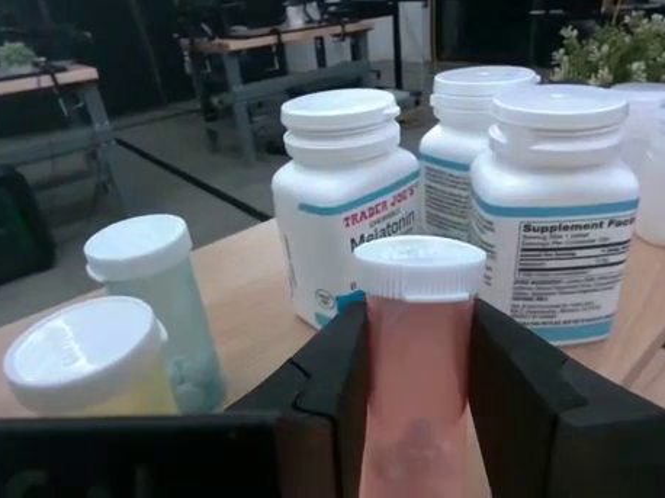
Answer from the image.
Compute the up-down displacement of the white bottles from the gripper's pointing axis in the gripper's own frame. up by 2.0 cm
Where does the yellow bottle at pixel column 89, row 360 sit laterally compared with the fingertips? left by 6.2 cm
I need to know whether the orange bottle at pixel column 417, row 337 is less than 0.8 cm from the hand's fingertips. no
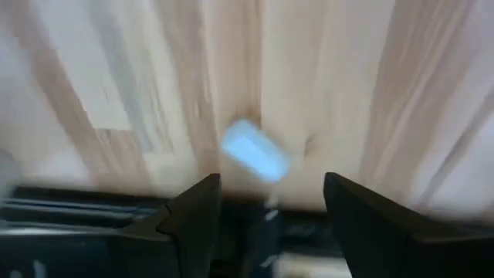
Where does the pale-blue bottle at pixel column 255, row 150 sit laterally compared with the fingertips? left by 0.5 cm
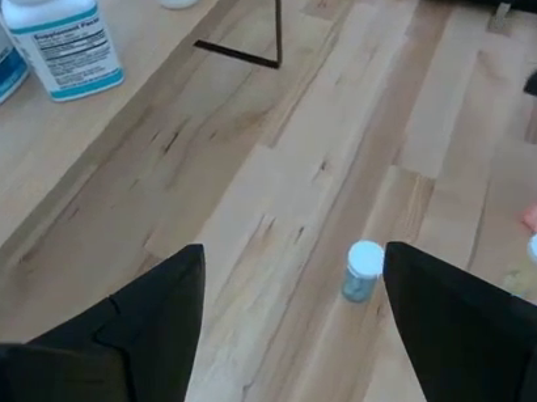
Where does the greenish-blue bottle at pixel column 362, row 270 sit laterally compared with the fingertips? right by 6.2 cm
